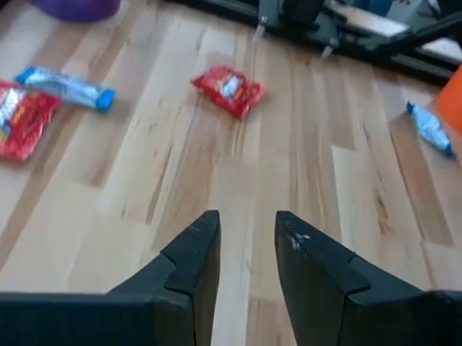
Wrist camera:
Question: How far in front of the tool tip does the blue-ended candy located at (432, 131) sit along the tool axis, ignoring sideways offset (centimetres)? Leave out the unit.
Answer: 33.4

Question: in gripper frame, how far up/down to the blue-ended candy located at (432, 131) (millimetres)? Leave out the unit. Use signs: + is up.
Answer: -48

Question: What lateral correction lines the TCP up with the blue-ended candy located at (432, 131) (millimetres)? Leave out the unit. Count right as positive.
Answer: 266

